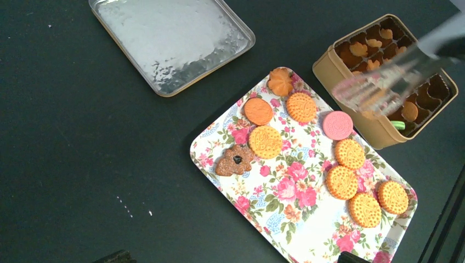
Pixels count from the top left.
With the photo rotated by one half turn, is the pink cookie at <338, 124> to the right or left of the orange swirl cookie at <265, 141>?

Left.

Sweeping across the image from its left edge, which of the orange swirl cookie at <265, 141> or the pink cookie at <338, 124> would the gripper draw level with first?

The orange swirl cookie.

